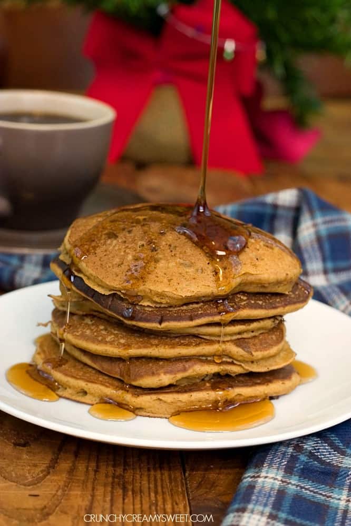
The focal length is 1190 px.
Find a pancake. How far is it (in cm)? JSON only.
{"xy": [159, 397], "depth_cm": 49.6}
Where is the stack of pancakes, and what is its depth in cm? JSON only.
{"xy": [171, 314], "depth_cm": 49.3}
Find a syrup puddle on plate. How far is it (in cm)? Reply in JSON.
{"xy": [226, 417], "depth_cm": 49.7}
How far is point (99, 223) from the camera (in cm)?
53.4
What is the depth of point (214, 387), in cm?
50.7
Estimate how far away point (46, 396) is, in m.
0.503
